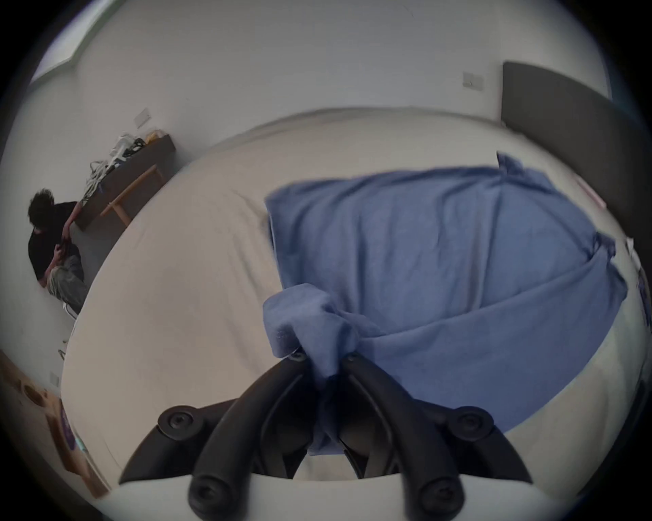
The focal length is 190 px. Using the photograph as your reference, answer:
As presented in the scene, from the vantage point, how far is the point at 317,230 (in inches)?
9.21

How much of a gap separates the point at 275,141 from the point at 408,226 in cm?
60.8

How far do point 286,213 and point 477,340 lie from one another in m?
0.270

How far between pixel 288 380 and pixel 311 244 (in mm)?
164

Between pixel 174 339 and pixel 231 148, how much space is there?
2.770 feet

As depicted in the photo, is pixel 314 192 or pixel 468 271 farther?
pixel 314 192

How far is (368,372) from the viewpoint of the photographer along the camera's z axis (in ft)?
0.248

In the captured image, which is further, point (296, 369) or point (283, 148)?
point (283, 148)

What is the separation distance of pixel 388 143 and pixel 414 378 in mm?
493

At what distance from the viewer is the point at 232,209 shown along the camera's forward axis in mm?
310

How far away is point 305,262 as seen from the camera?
204 mm

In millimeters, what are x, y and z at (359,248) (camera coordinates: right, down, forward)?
(35, -14, 204)

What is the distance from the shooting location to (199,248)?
258 millimetres

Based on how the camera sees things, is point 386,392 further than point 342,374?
No

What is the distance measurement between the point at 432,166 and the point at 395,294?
0.295 metres

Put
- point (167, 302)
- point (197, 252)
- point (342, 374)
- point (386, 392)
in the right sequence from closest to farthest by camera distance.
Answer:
point (386, 392) → point (342, 374) → point (167, 302) → point (197, 252)

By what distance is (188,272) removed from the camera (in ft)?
0.748

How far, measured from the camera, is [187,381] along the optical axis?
133 millimetres

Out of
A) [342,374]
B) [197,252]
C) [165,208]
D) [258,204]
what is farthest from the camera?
[165,208]

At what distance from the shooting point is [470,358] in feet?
0.369

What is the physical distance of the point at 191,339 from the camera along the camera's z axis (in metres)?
0.163

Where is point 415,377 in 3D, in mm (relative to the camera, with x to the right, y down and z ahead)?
(66, 87, 117)

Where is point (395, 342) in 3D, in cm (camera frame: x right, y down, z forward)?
(5.2, 6.1, 13.1)
